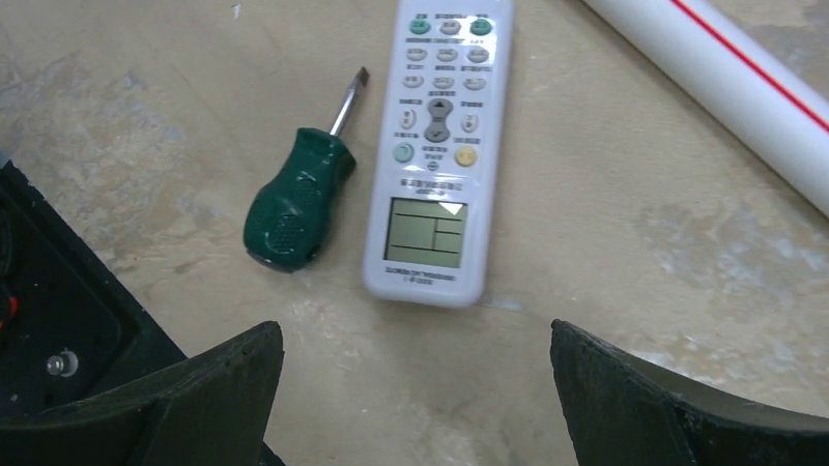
The forward offset of the remote control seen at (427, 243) from the gripper's fingertips along the gripper's axis is 4.2cm.
To line the gripper up with the remote control, it needs to move 0.4cm to the right.
